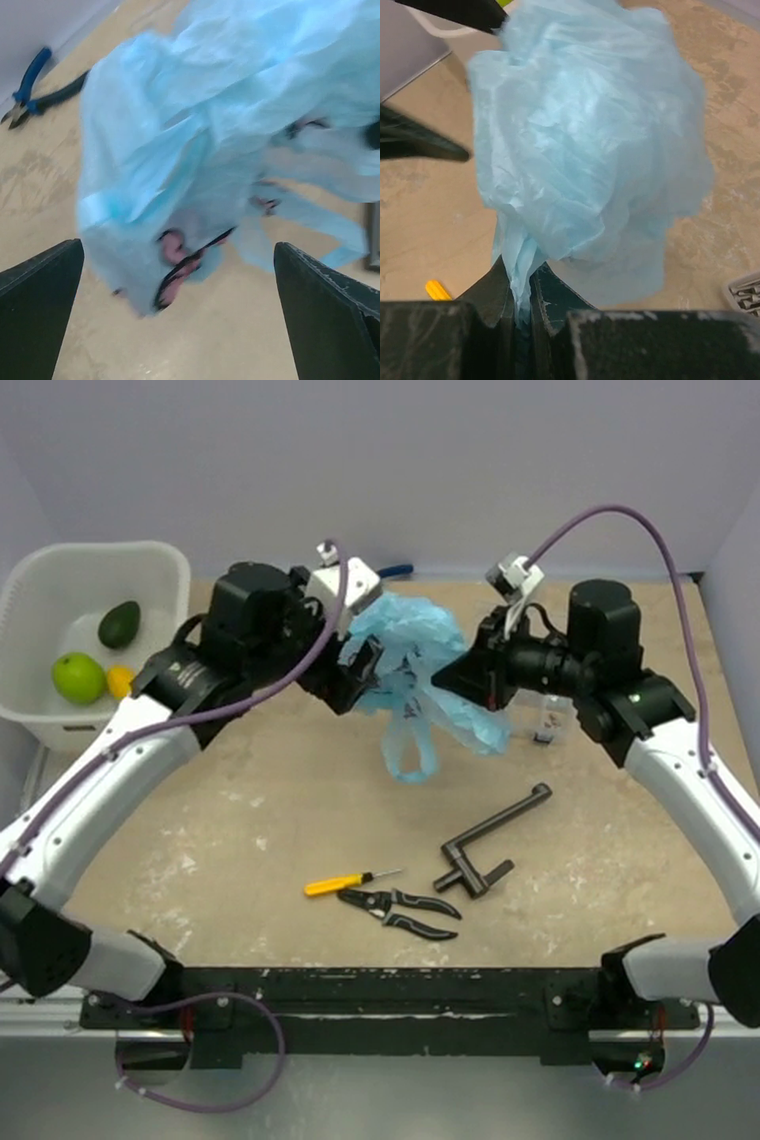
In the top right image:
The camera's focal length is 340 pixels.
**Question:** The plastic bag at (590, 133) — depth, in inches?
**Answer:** approx. 4.1 inches

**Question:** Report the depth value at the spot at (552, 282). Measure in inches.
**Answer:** approx. 3.8 inches

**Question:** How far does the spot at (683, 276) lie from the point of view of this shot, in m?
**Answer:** approx. 0.408 metres

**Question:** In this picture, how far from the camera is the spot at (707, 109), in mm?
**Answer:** approx. 499 millimetres

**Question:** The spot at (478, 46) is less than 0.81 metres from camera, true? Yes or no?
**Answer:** yes

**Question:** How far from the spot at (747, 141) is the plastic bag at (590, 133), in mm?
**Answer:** approx. 426 millimetres

